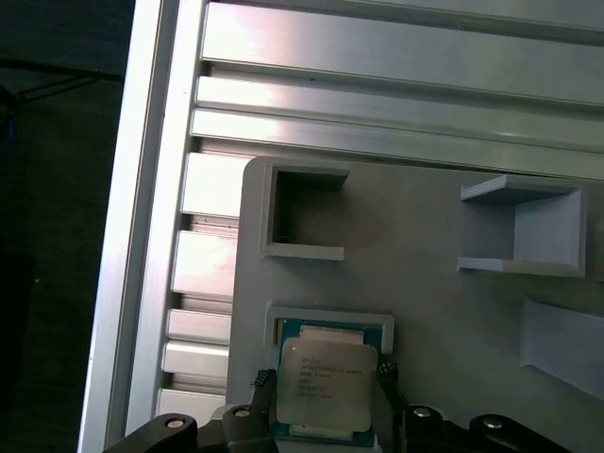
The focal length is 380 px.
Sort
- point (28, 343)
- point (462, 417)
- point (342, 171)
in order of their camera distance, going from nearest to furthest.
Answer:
point (342, 171), point (462, 417), point (28, 343)

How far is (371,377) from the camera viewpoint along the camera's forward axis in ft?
0.519

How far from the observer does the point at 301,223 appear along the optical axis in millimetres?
181

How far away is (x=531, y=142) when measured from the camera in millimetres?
191

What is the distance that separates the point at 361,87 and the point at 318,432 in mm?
168

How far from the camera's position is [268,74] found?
0.641 ft

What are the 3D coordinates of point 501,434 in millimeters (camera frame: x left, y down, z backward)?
(-55, 55, -101)

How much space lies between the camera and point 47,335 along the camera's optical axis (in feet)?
3.318

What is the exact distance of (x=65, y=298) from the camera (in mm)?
1017

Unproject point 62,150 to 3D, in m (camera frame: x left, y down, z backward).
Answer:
(0.668, -0.228, -1.039)

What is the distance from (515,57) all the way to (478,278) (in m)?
0.117

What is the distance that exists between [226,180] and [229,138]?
2.2 centimetres

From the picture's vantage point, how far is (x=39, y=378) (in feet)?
3.300

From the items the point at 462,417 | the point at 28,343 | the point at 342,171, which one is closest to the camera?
the point at 342,171

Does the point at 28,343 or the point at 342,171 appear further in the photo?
the point at 28,343

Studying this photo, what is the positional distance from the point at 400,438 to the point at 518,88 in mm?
178

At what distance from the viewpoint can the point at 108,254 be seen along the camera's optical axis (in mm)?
185

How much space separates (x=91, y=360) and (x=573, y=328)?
0.221 m

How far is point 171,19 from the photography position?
192mm

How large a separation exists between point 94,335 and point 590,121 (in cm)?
27.5

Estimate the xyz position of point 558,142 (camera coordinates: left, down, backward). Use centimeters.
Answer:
(-13.3, -4.6, -19.1)

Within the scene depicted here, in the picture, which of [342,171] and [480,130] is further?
[480,130]
